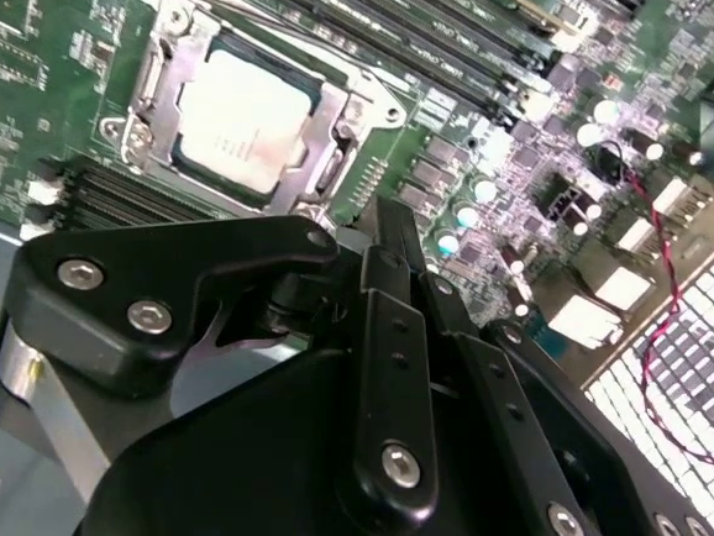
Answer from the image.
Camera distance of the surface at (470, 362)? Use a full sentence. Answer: From the lens, the surface at (470, 362) is about 9.4cm away.
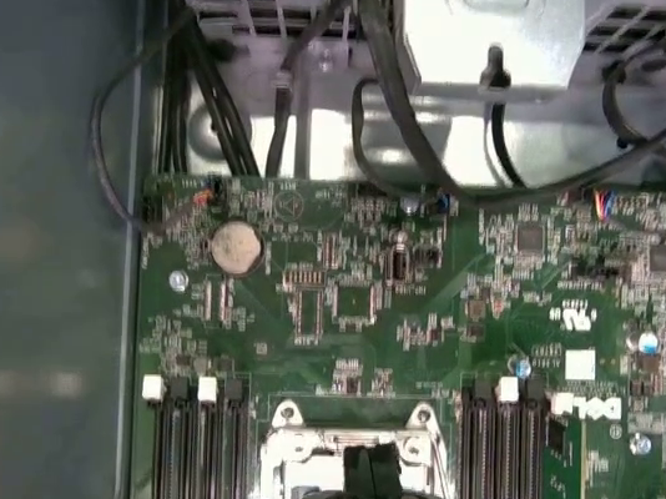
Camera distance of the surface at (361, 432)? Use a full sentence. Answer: From the lens, the surface at (361, 432) is about 19.6cm away.
